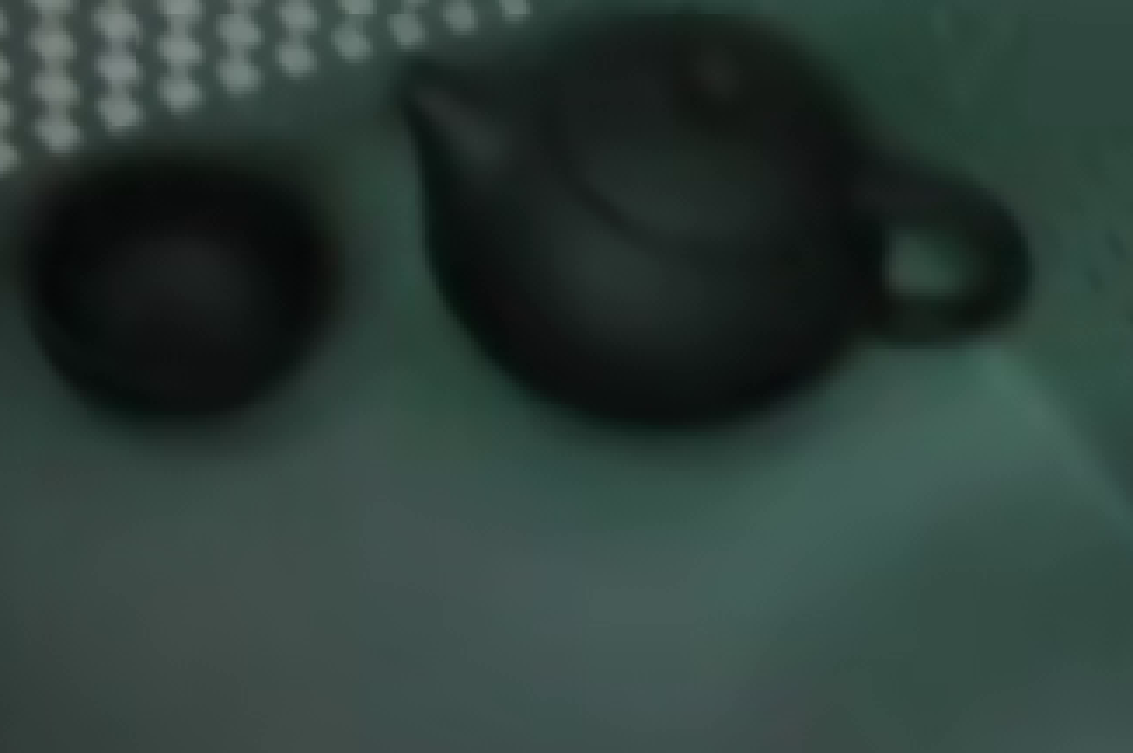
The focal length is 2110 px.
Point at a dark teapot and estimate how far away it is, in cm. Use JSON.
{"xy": [685, 221], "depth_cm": 33.7}
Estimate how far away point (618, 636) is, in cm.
34.3
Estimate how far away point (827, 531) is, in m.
0.365
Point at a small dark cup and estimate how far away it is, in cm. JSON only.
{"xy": [183, 280], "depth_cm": 34.4}
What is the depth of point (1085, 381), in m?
0.383
